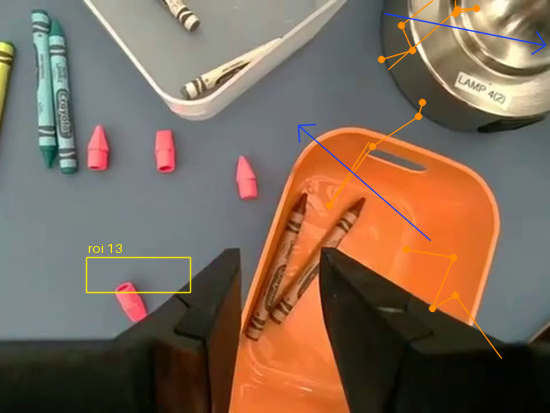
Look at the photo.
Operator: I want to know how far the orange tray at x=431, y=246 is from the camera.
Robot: 8.9 inches.
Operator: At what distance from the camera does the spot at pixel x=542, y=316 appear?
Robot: 10.1 inches.
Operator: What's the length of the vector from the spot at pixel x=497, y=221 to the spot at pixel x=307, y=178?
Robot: 3.9 inches.
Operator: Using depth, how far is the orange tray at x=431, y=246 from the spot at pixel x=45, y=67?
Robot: 9.7 inches.
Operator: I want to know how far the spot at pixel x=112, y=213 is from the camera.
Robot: 8.5 inches.
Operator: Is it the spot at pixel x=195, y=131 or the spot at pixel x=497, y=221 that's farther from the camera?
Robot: The spot at pixel x=195, y=131.
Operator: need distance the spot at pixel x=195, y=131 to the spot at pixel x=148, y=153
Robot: 1.2 inches.
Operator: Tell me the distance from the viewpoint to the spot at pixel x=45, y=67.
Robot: 8.1 inches.
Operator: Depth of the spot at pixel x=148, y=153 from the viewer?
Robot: 8.6 inches.
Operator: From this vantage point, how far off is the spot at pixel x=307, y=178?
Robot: 9.0 inches.
